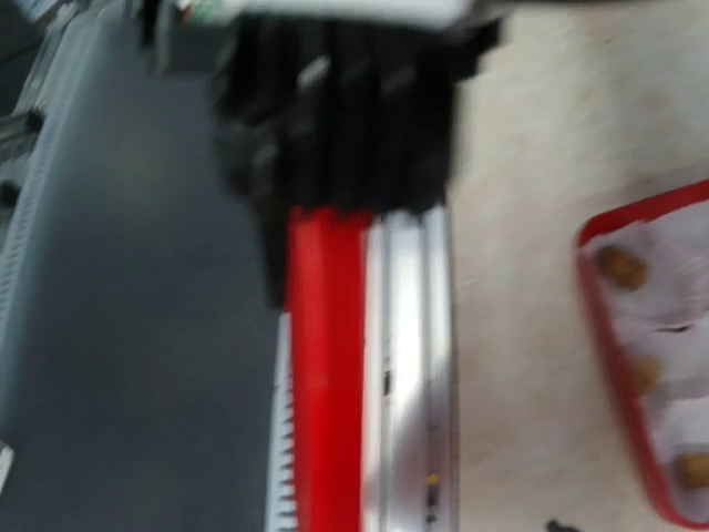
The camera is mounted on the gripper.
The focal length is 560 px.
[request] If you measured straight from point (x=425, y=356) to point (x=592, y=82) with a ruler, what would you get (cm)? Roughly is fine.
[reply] 26 cm
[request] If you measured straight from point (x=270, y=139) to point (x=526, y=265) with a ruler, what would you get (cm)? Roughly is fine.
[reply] 34 cm
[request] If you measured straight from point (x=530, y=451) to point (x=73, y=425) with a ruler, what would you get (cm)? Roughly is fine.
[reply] 38 cm
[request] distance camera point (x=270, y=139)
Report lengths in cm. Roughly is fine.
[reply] 7 cm
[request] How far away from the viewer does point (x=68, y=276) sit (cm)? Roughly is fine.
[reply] 54 cm
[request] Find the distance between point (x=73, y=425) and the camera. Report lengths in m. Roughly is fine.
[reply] 0.46 m
